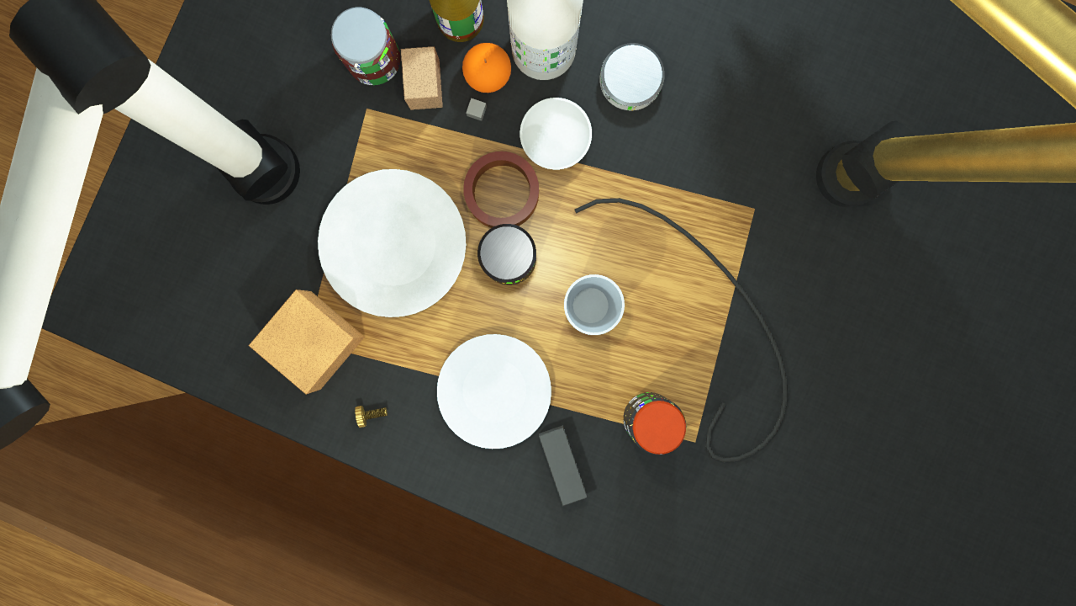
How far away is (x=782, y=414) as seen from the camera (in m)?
1.340

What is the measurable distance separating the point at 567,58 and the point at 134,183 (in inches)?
24.07

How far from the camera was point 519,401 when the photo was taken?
1.342 meters

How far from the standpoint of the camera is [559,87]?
4.437 ft

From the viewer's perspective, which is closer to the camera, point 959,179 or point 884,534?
point 959,179

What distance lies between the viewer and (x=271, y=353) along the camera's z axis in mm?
1260

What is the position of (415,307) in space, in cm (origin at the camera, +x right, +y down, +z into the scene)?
(-16.4, 0.6, 132.8)

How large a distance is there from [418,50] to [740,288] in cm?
53.1

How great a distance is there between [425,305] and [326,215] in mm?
180

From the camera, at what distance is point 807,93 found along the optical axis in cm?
135.3

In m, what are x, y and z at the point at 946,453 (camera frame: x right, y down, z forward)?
(0.555, 0.204, 1.346)

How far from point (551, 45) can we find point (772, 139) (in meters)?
0.357

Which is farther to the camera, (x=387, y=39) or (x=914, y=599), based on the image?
(x=914, y=599)

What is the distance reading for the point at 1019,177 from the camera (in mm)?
903

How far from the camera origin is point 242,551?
136.1 cm

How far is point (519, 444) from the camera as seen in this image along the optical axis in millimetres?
1346

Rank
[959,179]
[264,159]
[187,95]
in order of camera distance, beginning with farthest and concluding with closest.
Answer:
[264,159] > [959,179] > [187,95]

